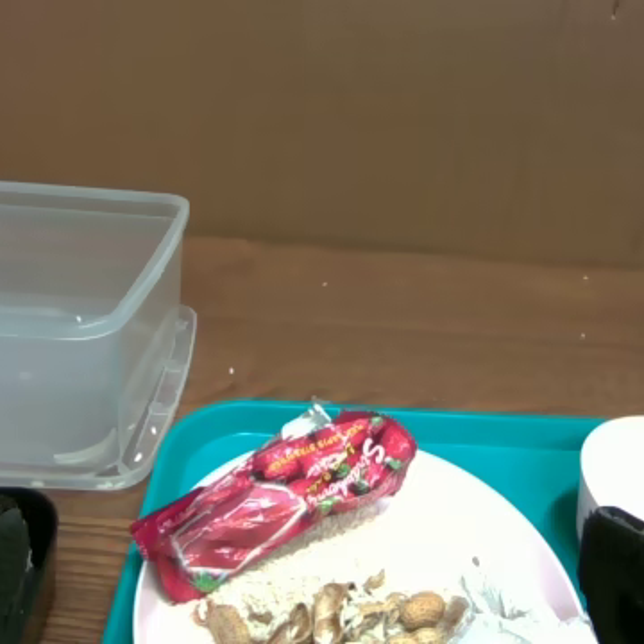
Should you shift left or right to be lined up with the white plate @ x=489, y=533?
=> The answer is right.
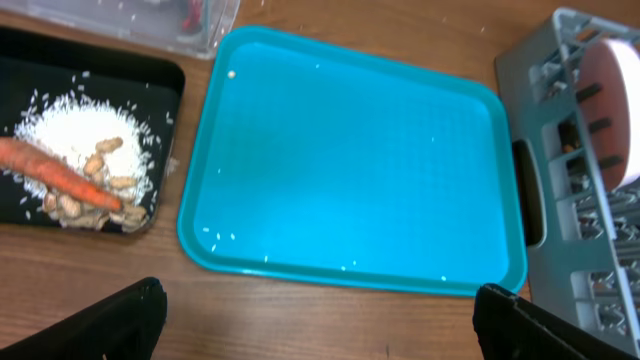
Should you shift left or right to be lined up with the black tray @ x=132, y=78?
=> The answer is left.
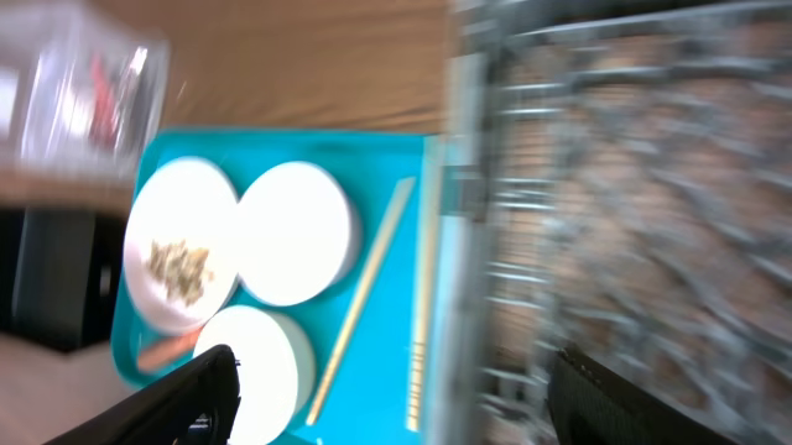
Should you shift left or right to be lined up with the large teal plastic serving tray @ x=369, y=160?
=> The answer is left.
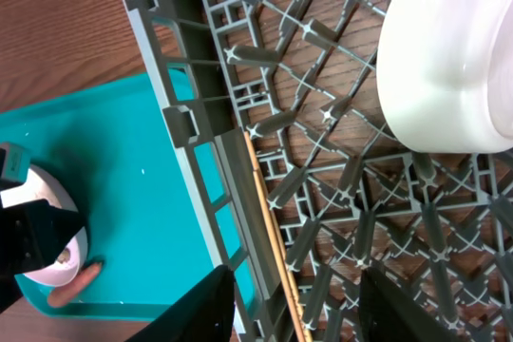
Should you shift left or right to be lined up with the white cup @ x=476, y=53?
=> The answer is right.
